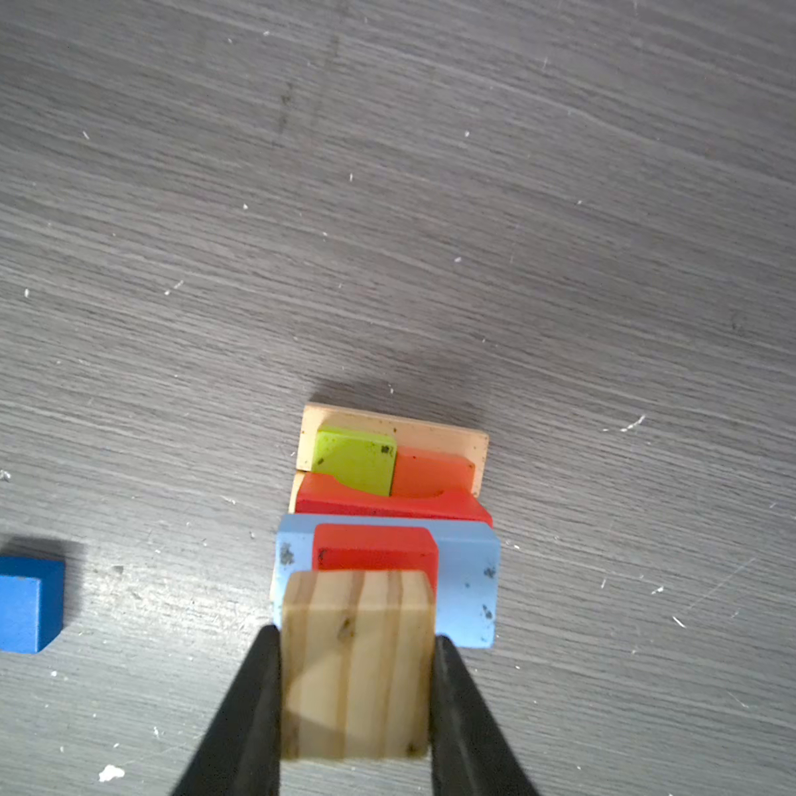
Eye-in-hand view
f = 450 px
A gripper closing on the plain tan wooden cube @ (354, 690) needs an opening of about 27 mm.
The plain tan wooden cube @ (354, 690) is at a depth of 80 mm.
